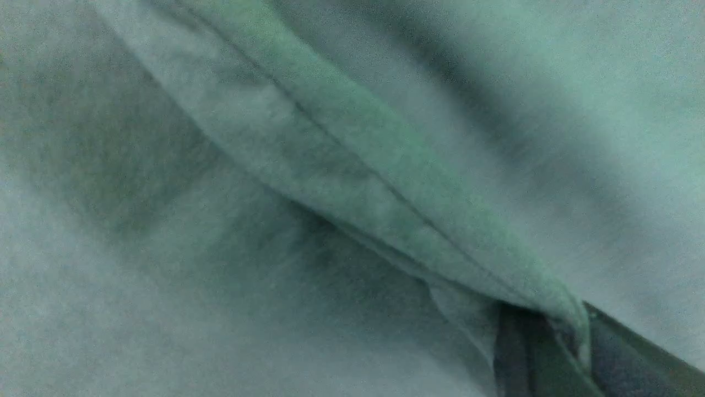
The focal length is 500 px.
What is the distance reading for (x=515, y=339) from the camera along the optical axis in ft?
0.30

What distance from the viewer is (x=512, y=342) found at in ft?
0.31

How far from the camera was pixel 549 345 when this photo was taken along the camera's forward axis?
0.09 m

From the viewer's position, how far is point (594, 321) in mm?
94

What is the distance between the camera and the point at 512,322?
0.10m
